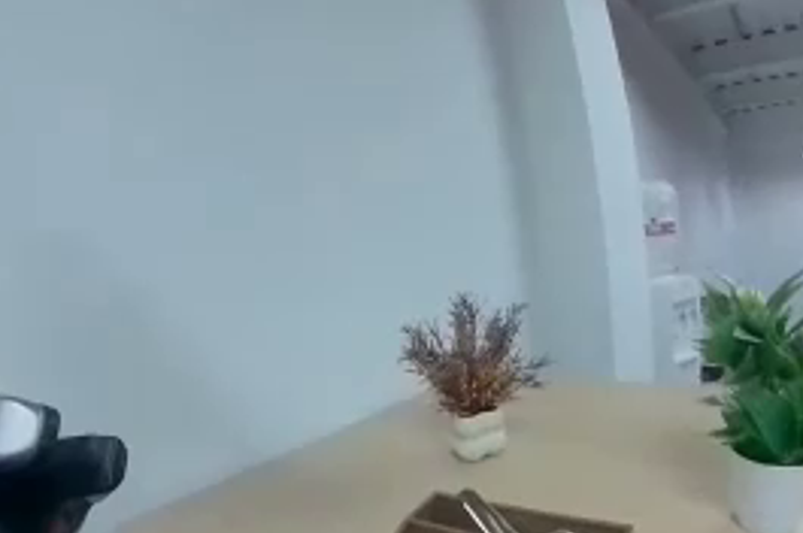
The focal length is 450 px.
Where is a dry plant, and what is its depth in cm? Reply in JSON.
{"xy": [477, 367], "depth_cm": 70.8}
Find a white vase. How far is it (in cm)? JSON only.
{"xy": [768, 498], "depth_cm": 38.3}
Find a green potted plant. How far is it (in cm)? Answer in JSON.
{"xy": [780, 425], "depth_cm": 36.9}
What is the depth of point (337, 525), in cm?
62.4
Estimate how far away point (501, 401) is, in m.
0.73
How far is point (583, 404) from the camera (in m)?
0.90
